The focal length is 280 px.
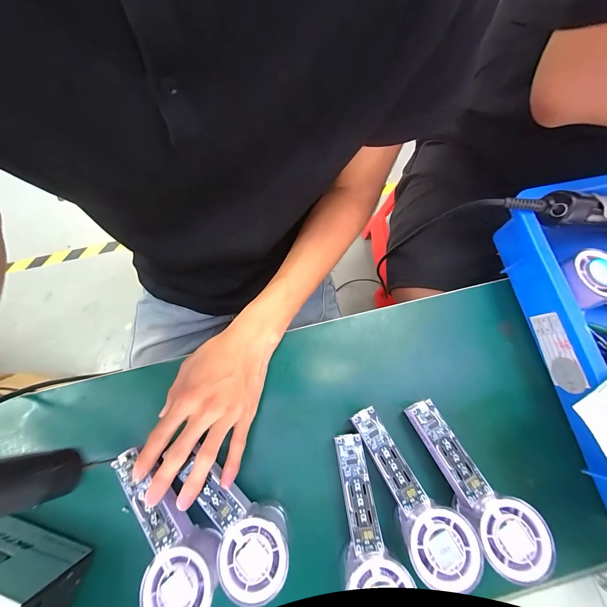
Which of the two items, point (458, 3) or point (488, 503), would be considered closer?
point (458, 3)

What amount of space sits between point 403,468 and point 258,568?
148 millimetres

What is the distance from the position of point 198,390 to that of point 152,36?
247mm

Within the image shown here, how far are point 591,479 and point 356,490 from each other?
253 mm

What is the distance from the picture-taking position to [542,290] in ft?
0.973

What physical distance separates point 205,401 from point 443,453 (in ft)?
0.763

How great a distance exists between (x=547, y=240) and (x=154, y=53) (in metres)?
0.371

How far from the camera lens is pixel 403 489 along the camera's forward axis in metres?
0.259

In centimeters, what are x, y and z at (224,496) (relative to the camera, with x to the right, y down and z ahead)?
(-7.3, 17.8, 26.0)

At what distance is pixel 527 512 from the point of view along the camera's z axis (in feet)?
0.786

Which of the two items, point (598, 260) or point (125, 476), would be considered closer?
point (125, 476)

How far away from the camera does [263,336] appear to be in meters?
0.297

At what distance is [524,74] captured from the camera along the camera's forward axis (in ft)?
1.377

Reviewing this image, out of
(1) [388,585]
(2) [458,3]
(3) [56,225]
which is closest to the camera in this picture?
(2) [458,3]

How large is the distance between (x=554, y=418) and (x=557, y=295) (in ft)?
0.470

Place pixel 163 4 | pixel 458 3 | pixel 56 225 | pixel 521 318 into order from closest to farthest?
pixel 163 4, pixel 458 3, pixel 521 318, pixel 56 225

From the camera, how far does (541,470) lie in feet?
0.982

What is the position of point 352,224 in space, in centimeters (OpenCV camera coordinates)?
(6.0, -9.7, 34.4)

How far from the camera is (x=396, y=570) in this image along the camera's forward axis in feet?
0.761

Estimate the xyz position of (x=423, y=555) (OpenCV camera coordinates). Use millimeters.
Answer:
(100, 208, 233)

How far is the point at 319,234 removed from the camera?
336mm

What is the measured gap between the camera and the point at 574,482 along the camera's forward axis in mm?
295

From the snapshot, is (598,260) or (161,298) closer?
(598,260)
